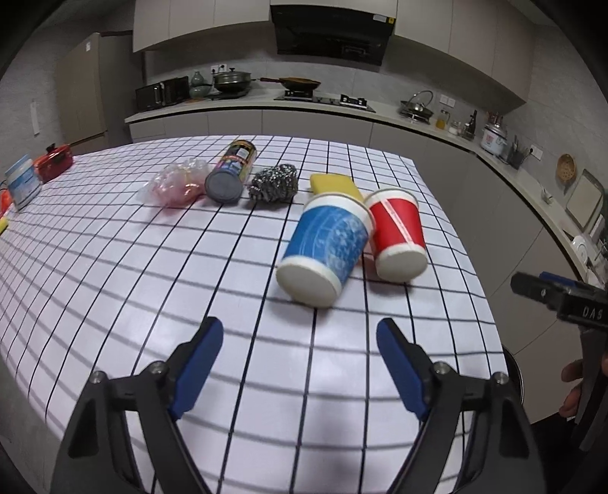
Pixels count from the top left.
Q: Ranking the blue cup located at <323, 251> and the table located at <114, 274> by distance from the camera, which comes out farther?
A) the blue cup B) the table
A: B) the table
Q: Depth estimate for the surface at <236, 188>, please.
A) 51.6 cm B) 28.3 cm
A: B) 28.3 cm
Q: Estimate the distance from the camera to the surface at <246, 64>.
A) 93.2 cm B) 58.5 cm C) 36.8 cm D) 148.3 cm
A: D) 148.3 cm
Q: distance from camera to the surface at <243, 353>?
A) 32.7 cm B) 131.4 cm C) 16.3 cm D) 65.6 cm
A: C) 16.3 cm
Q: How far is the surface at <159, 91> from me, looking through this camera?
A) 33.1 cm B) 133.0 cm C) 66.4 cm D) 16.5 cm
A: B) 133.0 cm
